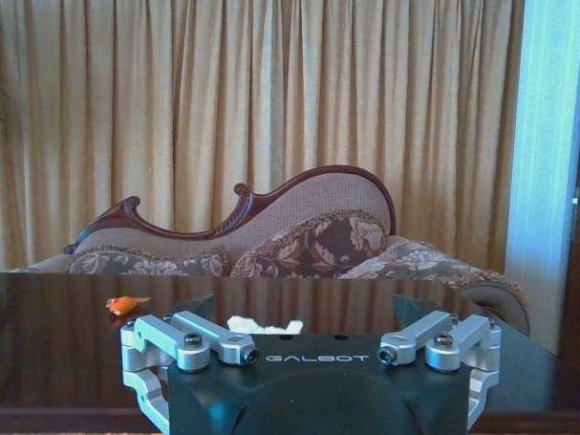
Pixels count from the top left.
Measured from the camera, the orange scrap at pixel x=126, y=306 is 0.56 m away.
Seen from the camera, the spot at x=569, y=55 lies at a depth of 1.73 m.
In this image, the depth of the spot at x=175, y=190 is roughly 2.44 m.
Between the spot at x=259, y=69 and the spot at x=523, y=311, the one that comes first in depth is the spot at x=523, y=311.
Judging by eye, the spot at x=142, y=45 is 2.34 m from the camera.
The z-distance from the camera to the spot at x=405, y=228 is 2.56 m.
From the viewpoint of this photo, the spot at x=417, y=15 is 2.44 m away.
A string stretched from the orange scrap at pixel x=126, y=306 to the spot at x=259, y=69 would measure 2.12 m.
